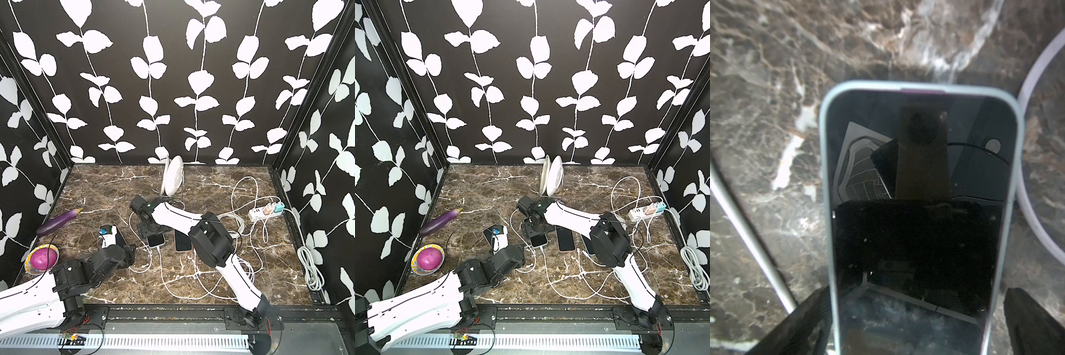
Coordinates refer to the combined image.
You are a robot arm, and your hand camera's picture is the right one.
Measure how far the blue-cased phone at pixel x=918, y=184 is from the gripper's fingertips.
about 52 millimeters
